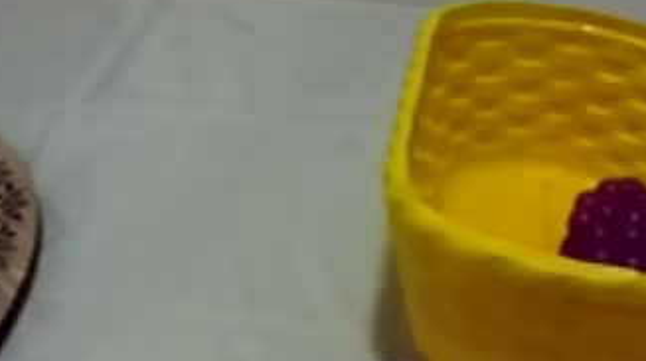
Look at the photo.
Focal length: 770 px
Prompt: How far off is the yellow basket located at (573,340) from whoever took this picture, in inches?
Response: Roughly 10.0 inches.

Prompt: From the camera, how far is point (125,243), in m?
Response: Roughly 0.401 metres.

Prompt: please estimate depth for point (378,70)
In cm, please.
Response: Roughly 54.7 centimetres.

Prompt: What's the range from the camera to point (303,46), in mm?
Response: Roughly 575 millimetres.

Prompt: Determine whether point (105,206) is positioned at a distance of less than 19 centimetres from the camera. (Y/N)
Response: N.

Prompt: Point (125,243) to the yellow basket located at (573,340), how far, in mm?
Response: Roughly 244 millimetres.

